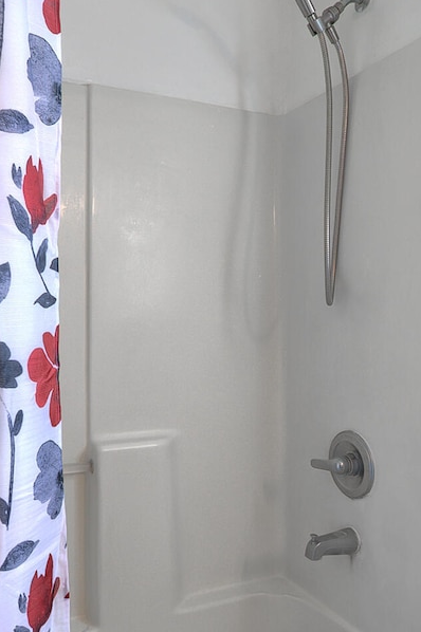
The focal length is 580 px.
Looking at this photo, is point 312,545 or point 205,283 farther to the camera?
point 205,283

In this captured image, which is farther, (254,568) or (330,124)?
(254,568)

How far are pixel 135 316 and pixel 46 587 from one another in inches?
32.8

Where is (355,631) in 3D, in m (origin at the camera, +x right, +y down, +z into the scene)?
(0.35, 0.75, 1.42)

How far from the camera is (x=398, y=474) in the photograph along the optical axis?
1308 millimetres

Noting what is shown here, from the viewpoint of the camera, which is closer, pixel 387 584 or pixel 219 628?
pixel 387 584

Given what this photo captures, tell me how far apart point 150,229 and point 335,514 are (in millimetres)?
894

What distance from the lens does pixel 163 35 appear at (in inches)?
62.8

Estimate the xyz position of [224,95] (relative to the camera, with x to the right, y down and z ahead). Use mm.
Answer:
(42, -651, 1684)

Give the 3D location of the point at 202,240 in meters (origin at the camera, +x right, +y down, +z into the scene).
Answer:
(-0.02, -0.22, 1.65)

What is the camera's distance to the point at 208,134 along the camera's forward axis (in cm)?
166

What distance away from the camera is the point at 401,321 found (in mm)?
1298

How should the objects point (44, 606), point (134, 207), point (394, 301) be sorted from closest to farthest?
point (44, 606) < point (394, 301) < point (134, 207)

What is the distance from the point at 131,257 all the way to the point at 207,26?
721mm

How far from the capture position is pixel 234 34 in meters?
1.70

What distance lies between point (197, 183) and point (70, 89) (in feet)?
1.38

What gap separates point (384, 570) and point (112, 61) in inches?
56.6

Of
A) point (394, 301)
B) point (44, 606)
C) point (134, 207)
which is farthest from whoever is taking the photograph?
point (134, 207)

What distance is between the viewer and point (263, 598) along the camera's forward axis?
5.49 ft

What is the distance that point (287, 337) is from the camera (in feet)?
5.73

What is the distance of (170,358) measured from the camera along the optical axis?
5.27 ft

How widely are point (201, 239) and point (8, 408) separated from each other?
99 centimetres

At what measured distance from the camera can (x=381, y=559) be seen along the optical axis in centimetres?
136
